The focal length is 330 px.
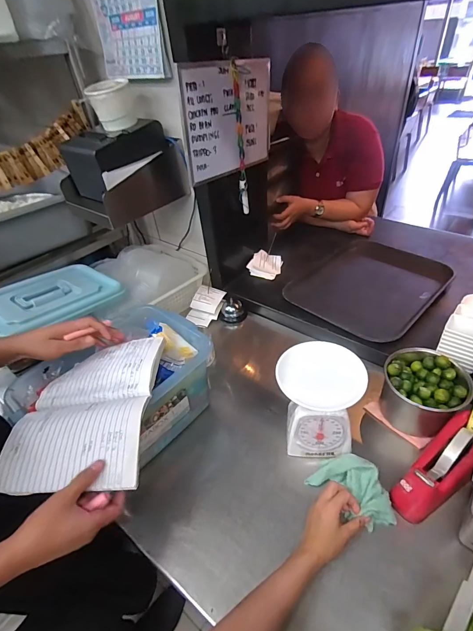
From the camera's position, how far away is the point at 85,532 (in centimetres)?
42.7

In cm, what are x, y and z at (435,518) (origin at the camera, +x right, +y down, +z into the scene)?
(34.4, 35.0, 54.3)

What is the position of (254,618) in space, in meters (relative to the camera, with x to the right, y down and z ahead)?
(0.022, 0.358, 0.376)

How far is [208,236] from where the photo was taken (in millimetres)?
957

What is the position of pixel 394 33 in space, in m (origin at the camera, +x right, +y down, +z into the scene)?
(0.857, -1.516, 1.832)

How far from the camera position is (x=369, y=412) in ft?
2.280

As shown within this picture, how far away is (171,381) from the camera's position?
22.96 inches

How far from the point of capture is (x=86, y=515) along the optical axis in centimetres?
43.1

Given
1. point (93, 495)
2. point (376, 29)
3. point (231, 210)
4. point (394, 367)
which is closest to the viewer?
point (93, 495)

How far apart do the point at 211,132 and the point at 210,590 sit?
0.890m

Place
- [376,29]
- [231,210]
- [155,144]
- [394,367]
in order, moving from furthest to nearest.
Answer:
[376,29] > [231,210] > [155,144] > [394,367]

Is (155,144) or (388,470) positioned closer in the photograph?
(388,470)

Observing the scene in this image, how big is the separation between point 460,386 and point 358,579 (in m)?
0.382

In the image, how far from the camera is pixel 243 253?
1.109 metres

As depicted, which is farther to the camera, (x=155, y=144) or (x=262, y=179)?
(x=262, y=179)

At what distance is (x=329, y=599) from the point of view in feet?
1.532

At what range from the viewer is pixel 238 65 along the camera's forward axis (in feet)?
2.479

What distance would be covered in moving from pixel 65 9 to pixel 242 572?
1190mm

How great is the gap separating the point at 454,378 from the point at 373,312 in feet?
0.937

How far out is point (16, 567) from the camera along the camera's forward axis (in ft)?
1.225

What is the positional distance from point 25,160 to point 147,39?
0.387m

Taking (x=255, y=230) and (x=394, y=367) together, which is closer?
(x=394, y=367)

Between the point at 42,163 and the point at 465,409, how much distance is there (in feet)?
3.514
